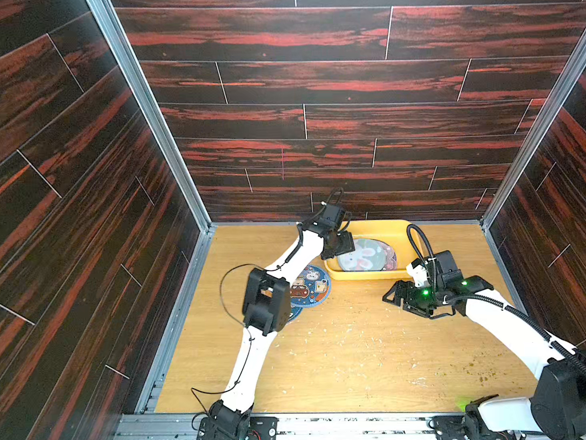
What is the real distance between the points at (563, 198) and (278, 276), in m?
0.83
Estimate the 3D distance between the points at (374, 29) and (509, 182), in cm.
71.3
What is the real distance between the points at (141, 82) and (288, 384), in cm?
93.7
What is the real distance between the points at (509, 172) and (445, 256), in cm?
60.5
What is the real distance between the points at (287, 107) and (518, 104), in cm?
68.6
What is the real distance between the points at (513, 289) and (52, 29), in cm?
144.5
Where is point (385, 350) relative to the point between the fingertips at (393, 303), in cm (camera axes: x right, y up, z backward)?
-1.7, -14.9, -4.4
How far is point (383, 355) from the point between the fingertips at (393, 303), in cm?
16.7
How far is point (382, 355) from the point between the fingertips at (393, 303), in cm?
16.8
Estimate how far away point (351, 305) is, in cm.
98.8
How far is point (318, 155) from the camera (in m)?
0.98
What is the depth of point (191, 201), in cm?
113.1
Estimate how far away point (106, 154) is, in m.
0.72
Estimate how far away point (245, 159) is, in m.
1.00
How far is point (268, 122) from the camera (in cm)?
88.7
